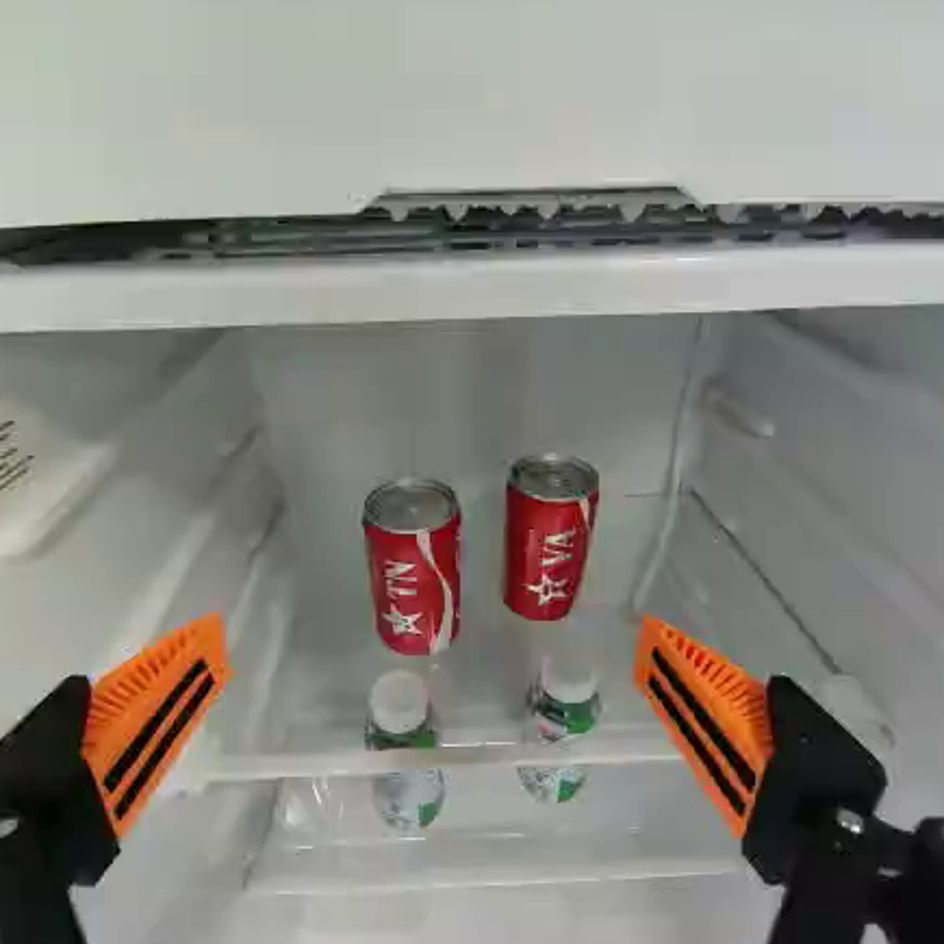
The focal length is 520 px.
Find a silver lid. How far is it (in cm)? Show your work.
Location: (409, 502)
Edge pixels: (365, 505), (456, 505)
Apparent size = 456 - 365 = 91 px
True size ≈ 5.3 cm
Distance = focal length · true size / apparent size = 520 · 5.3 / 91 = 30.3 cm
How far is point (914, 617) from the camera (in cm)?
26.5
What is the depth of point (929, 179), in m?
0.131
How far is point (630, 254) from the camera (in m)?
0.146
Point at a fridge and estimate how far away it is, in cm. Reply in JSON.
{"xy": [124, 268], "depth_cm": 14.3}
